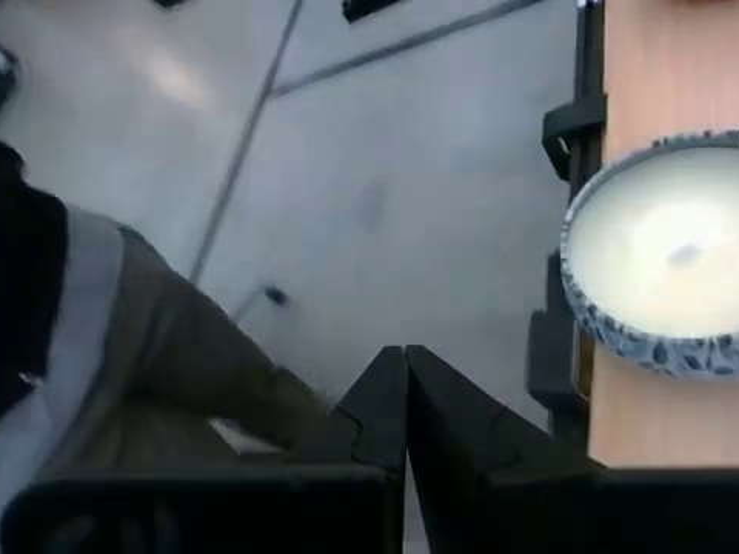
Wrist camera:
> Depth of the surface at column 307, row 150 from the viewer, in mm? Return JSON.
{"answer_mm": 1884}
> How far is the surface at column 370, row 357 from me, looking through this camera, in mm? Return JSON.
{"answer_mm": 1344}
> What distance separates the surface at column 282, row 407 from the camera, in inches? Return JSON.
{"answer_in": 38.5}
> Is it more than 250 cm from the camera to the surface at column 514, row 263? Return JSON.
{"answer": false}
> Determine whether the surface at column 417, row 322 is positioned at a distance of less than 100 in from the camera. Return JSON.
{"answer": true}
